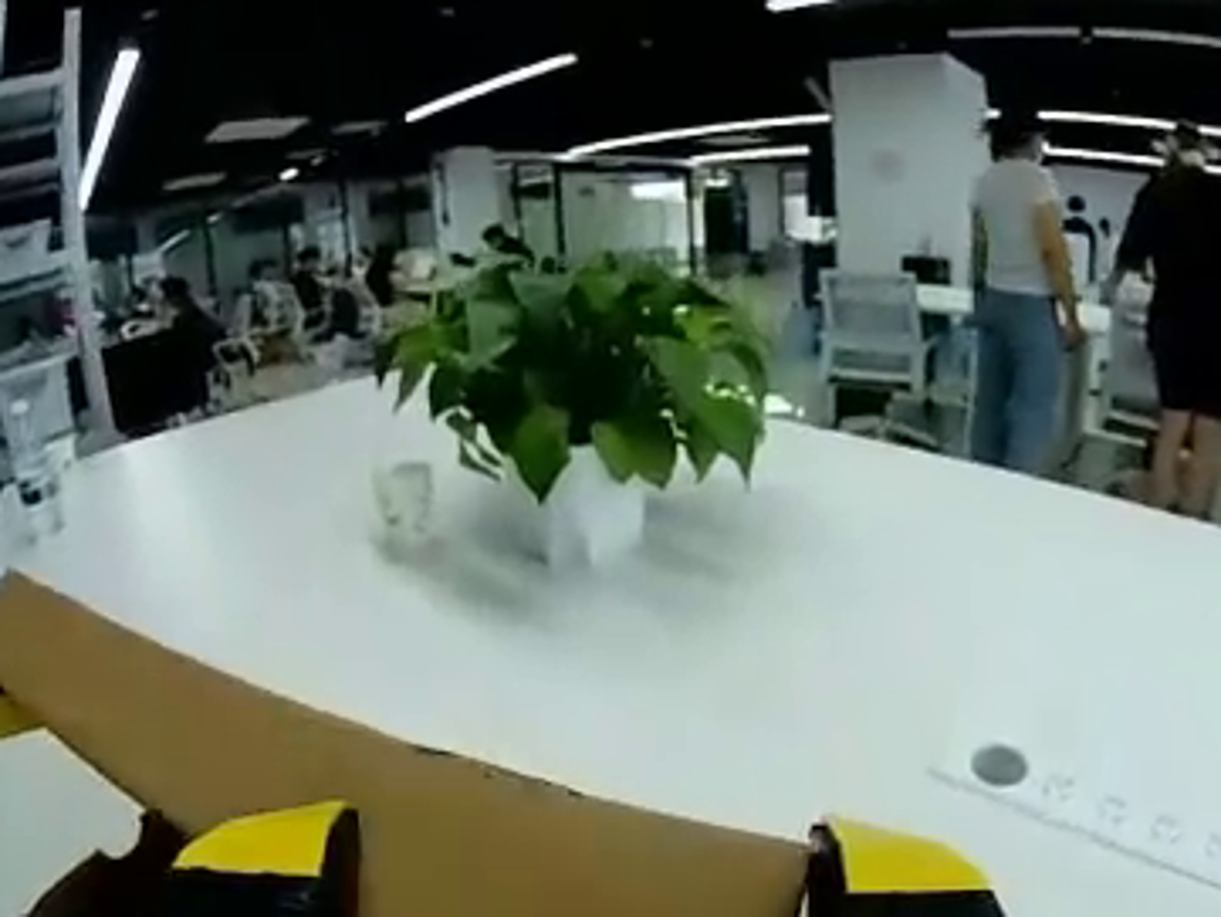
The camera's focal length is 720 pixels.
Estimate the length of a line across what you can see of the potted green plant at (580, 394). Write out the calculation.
Real span ≈ 27.6 cm
Edge pixels: (492, 480), (700, 281)
Apparent span = √((700 - 492)² + (480 - 281)²) = 288 px
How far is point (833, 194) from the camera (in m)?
5.12
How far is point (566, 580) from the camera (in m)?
0.69
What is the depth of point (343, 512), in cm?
89.9
